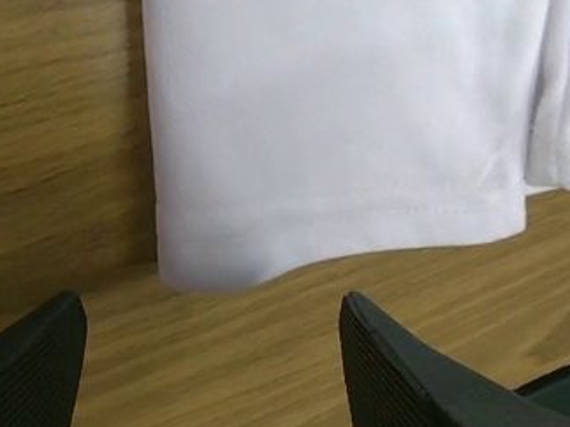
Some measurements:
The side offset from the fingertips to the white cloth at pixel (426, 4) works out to 0.054 m to the right.
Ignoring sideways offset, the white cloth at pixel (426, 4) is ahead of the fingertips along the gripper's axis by 0.070 m.
